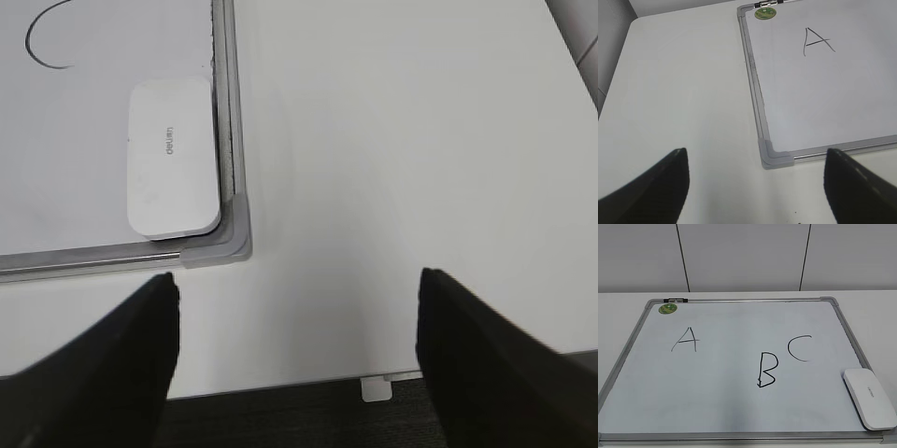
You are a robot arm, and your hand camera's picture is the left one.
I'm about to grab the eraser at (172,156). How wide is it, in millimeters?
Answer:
About 62 millimeters across.
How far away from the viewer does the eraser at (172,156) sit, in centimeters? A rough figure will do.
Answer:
It's roughly 32 centimeters from the lens.
